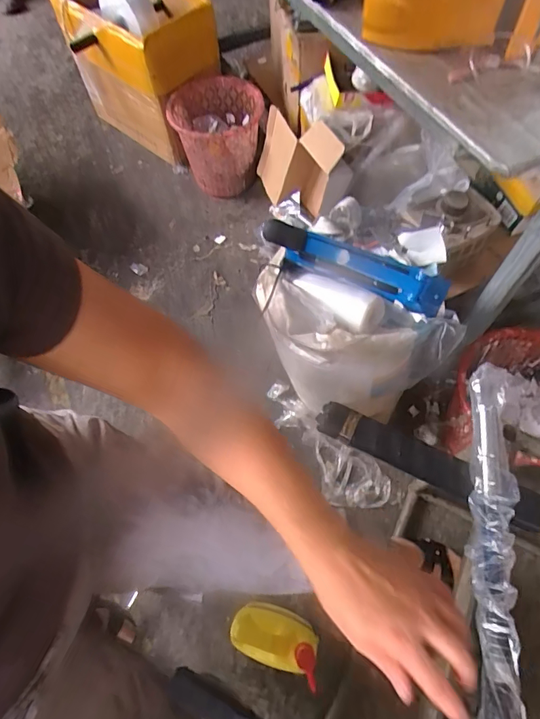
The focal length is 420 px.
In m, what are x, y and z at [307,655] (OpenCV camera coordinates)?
(0.059, 0.465, 0.665)

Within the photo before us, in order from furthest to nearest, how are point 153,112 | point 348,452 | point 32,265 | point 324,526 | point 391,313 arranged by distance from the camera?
point 153,112, point 348,452, point 391,313, point 324,526, point 32,265

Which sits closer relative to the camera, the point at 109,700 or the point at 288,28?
the point at 109,700

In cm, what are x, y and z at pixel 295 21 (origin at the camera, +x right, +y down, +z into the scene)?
(6.4, -82.9, 103.8)

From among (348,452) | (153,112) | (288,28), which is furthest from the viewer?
(153,112)

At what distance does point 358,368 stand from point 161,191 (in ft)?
3.447

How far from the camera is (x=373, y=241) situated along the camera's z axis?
2.513 ft

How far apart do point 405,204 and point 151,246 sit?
74.0 centimetres

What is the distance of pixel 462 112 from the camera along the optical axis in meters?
0.352

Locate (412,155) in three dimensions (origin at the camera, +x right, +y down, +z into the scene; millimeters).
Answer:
(351, -502, 1041)

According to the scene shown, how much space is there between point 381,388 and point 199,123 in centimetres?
99.8

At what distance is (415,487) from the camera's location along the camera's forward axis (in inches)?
36.96

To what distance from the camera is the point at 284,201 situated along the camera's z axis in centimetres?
119.6

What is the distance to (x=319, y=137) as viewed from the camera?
1003 millimetres

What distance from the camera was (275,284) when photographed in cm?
77.1

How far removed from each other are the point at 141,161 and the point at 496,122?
141.4 centimetres

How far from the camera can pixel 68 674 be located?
41.0 centimetres

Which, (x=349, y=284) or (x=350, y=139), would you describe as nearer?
(x=349, y=284)

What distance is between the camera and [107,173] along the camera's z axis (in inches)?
59.33

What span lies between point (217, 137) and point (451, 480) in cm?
110.4

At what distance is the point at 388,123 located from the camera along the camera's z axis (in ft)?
3.415

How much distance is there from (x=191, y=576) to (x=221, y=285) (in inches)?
35.64

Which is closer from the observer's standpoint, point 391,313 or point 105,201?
point 391,313
